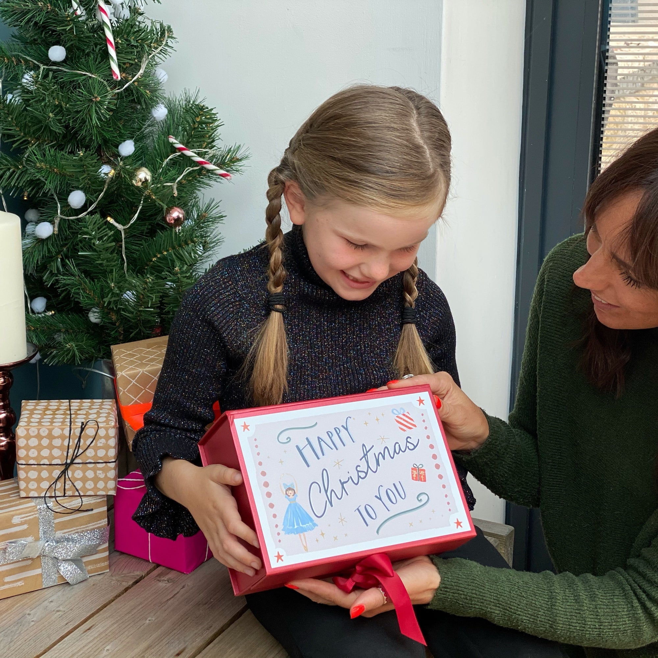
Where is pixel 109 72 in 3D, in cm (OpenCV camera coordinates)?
(-40, -46, 126)

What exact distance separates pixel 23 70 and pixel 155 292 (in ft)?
1.50

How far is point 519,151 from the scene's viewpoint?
4.93 ft

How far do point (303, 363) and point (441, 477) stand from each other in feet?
0.98

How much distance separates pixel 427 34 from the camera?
1.19 m

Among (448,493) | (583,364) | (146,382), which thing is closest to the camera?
(448,493)

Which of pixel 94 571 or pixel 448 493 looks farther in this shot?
pixel 94 571

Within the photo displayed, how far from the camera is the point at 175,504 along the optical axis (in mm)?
978

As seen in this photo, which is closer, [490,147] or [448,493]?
[448,493]

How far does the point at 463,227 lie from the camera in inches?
53.0

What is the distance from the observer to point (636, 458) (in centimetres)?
98

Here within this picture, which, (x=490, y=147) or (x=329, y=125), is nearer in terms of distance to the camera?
(x=329, y=125)

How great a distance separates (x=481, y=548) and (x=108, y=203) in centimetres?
92

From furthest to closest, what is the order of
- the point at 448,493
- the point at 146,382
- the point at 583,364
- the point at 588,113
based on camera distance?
the point at 588,113 > the point at 146,382 > the point at 583,364 > the point at 448,493

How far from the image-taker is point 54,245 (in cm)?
134

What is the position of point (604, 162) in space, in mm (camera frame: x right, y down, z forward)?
(580, -350, 1470)

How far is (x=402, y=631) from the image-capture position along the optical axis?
765 mm

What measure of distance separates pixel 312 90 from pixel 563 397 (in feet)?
2.44

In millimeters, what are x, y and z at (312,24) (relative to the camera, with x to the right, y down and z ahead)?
(-31, -575, 1319)

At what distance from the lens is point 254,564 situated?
745mm

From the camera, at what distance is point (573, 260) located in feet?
3.50

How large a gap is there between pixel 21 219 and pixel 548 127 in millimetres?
1152

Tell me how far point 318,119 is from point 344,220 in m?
0.16
